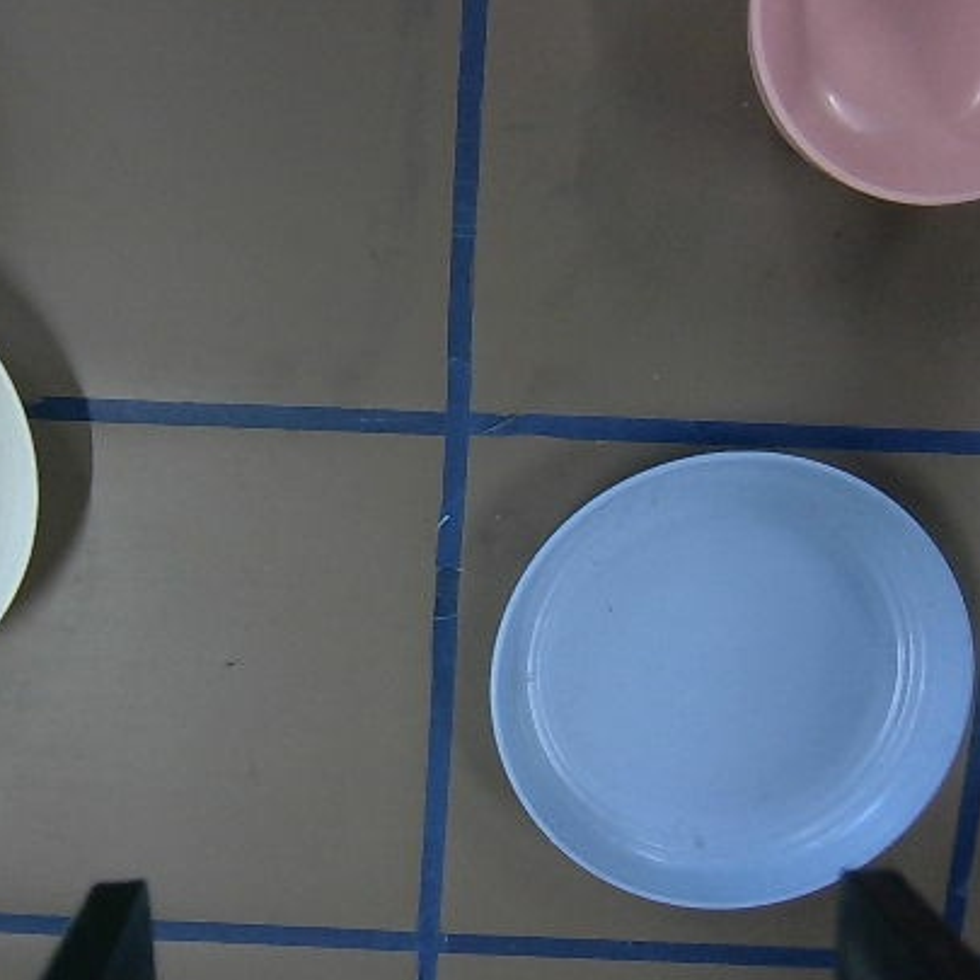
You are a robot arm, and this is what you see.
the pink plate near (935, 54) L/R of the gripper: right
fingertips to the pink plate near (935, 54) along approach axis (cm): 29.6
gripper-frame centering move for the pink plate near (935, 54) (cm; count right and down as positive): [19.0, -20.0]
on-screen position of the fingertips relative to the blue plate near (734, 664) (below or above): below
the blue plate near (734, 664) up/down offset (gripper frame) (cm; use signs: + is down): 4.7
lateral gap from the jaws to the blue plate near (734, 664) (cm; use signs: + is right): 12.8
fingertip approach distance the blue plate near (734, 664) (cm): 32.4
